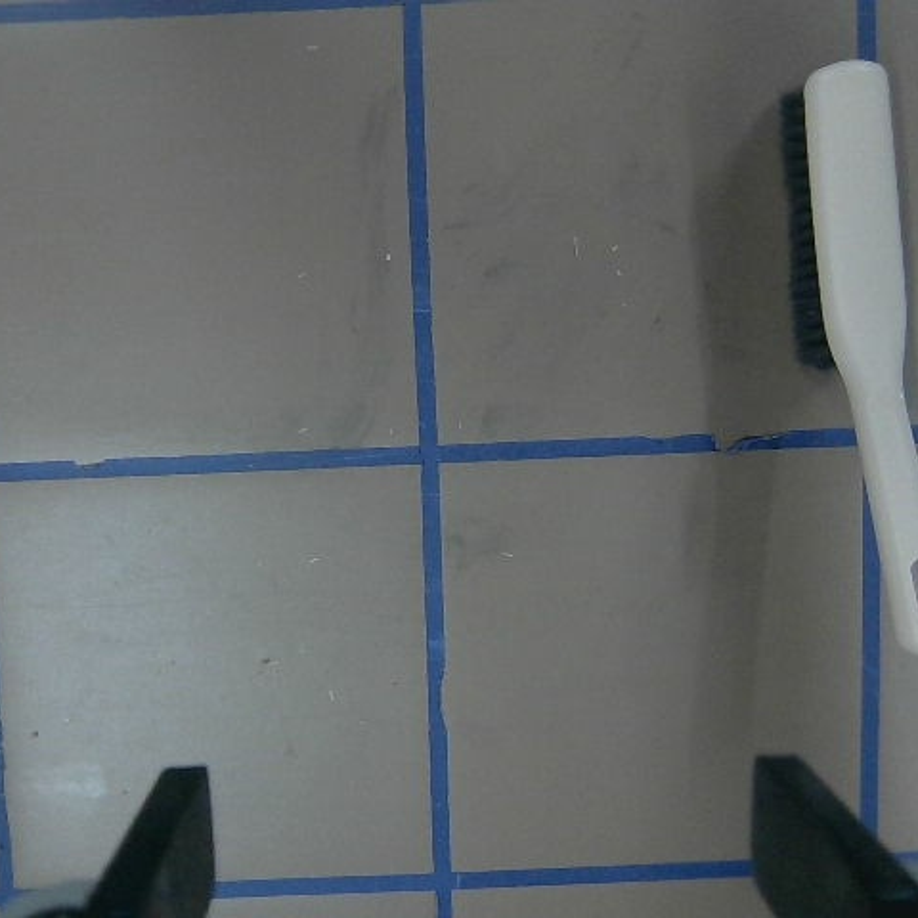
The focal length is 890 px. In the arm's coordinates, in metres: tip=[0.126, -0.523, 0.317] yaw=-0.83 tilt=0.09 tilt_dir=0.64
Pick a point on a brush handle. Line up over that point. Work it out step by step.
Brush handle: at (853, 180)
Spot straight below the gripper: (432, 560)
Error right in the image ≈ 0.200 m
Error up in the image ≈ 0.183 m
Image right, in the arm's axes = (cos(yaw), sin(yaw)) = (cos(-0.83), sin(-0.83)) = (0.675, -0.738)
Image up, in the arm's axes = (-sin(yaw), cos(yaw)) = (0.738, 0.675)
Move = error right · image right + error up · image up = 0.200 · (0.675, -0.738) + 0.183 · (0.738, 0.675) = (0.270, -0.024) m
New position = tip + move = (0.126, -0.523) + (0.270, -0.024) = (0.396, -0.547) m
Length of the move = √(0.270² + (-0.024)²) = 0.271 m
Already lined up (within 0.02 m)? 0.271 ≥ 0.02, so no
